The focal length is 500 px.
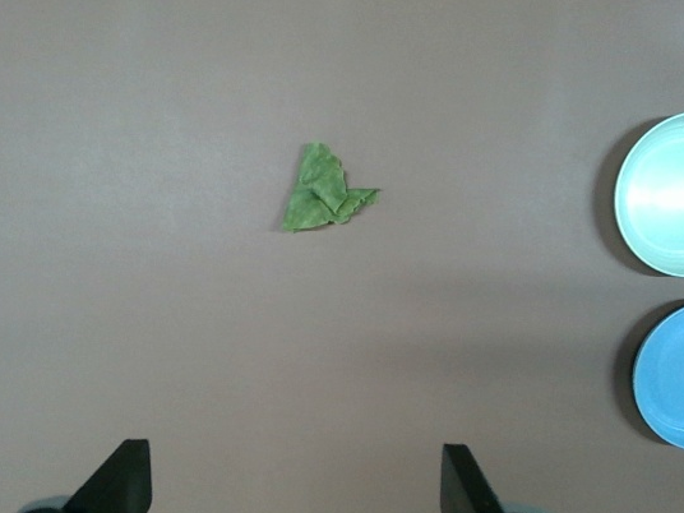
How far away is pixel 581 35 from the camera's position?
617mm

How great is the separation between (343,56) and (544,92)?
0.249 m

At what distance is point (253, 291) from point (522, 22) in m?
0.463

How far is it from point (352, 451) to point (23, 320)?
1.480 feet

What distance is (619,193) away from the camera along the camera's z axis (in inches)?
24.09

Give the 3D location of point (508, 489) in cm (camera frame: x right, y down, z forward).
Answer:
(21.8, 30.5, 63.6)

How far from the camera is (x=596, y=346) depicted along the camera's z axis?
0.635 m

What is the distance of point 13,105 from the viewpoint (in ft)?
1.955

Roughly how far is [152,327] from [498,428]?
46.1 centimetres

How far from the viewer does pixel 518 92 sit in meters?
0.618

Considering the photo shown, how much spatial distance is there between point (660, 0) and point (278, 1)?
45.9 centimetres

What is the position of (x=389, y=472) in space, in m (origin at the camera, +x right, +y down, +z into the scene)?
(0.062, 0.281, 0.630)

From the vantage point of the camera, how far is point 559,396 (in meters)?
0.635

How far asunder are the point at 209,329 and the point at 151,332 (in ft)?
0.245

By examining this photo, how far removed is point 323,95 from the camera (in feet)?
1.999

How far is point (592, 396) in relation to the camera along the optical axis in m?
0.636

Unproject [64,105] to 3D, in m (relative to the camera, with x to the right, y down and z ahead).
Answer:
(-0.338, -0.184, 0.598)

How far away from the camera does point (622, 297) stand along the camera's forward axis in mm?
634
